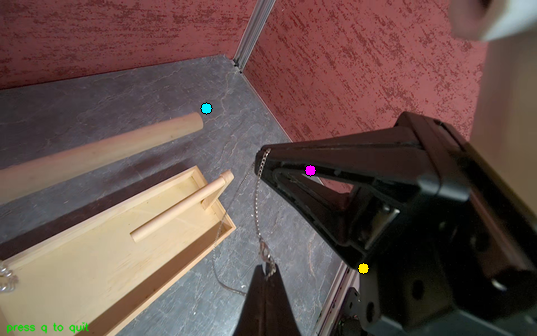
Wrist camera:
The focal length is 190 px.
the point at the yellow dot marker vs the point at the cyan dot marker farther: The point at the cyan dot marker.
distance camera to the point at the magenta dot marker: 10 centimetres.
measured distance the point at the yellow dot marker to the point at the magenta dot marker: 6 centimetres.
